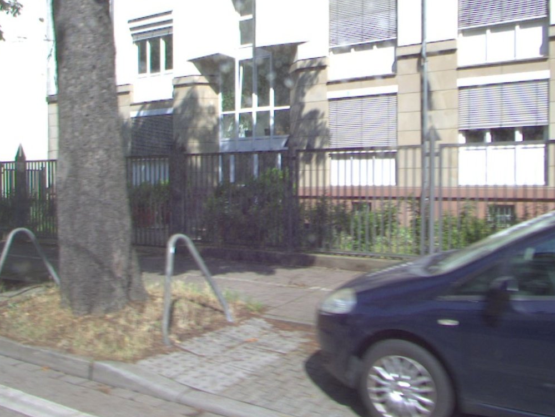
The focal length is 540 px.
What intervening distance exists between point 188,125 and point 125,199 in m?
13.0

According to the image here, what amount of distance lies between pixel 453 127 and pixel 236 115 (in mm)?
7443

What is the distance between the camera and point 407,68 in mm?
14337

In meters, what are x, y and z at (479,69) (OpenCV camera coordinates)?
(5.05, -3.35, 13.35)

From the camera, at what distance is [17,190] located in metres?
14.0

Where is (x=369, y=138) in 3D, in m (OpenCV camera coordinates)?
(2.59, -1.88, 15.10)

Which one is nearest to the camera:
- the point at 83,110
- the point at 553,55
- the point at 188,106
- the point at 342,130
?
the point at 83,110

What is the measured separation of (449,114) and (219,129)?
8037 mm

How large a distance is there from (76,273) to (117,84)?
203cm

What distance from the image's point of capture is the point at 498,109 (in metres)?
13.2

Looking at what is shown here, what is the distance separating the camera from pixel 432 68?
550 inches

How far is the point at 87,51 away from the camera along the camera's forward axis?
5722 millimetres

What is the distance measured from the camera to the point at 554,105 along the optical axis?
12.5 meters

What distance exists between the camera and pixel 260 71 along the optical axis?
63.3 ft

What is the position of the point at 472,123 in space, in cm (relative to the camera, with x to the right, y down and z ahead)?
(491, -207, 1351)

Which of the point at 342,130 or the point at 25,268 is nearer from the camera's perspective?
the point at 25,268

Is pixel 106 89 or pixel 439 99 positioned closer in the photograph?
pixel 106 89

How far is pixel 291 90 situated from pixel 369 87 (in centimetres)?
552

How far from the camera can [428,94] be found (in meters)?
14.1

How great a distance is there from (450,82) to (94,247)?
424 inches

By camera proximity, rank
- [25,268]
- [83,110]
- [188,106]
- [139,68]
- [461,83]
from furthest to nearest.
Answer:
[139,68]
[188,106]
[461,83]
[25,268]
[83,110]

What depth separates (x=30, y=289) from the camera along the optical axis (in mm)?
7915
